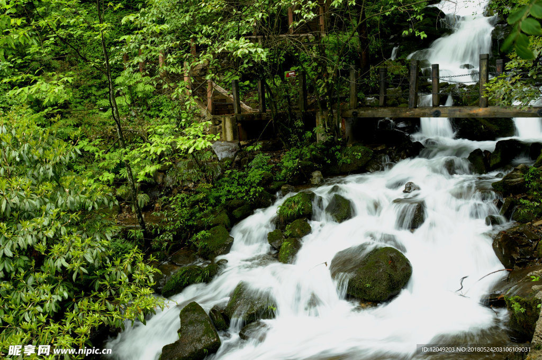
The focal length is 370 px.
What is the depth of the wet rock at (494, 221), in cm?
717.6
